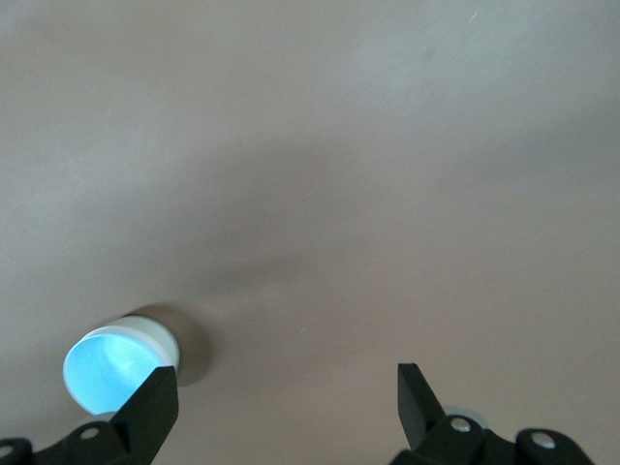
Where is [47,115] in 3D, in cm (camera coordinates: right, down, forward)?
(-27.8, -12.4, 39.0)

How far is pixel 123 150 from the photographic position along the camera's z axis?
398mm

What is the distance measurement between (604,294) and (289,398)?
0.39 m

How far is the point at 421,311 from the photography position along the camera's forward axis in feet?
1.43

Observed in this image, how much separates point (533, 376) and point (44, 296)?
0.60 meters

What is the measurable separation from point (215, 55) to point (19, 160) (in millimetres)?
246

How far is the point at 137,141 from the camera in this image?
1.293 feet

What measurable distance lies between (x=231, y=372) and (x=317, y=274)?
0.18m

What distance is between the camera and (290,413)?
1.624 ft

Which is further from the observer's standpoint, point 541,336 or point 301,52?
point 541,336

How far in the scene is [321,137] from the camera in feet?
1.25

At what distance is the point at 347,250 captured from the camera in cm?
41.9

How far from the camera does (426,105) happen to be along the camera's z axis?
0.37 meters

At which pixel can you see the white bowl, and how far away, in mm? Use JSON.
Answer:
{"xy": [159, 337], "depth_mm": 433}

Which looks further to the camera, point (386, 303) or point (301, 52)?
point (386, 303)

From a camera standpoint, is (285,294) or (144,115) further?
(285,294)

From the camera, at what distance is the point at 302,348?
462 mm

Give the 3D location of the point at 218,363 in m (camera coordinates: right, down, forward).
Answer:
(-0.120, 0.166, 0.477)
